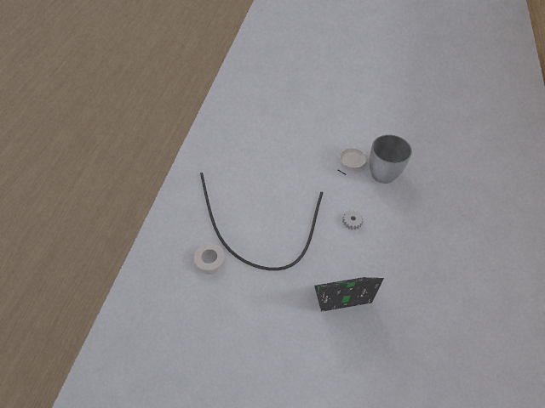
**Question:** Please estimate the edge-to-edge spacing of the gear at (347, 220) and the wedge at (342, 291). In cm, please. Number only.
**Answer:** 10.9

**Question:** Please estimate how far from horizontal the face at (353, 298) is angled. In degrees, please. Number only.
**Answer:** 90

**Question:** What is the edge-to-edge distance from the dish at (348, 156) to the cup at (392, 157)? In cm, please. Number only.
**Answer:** 1.5

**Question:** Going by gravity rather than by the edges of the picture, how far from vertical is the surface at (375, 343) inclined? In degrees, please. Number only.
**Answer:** 90

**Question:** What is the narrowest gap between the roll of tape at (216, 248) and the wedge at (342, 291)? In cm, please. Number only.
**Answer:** 18.3

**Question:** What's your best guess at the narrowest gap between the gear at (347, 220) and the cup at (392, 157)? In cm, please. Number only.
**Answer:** 10.1

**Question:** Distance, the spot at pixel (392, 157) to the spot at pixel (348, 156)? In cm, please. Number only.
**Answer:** 10.2

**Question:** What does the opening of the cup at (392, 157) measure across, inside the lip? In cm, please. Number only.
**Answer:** 8.0

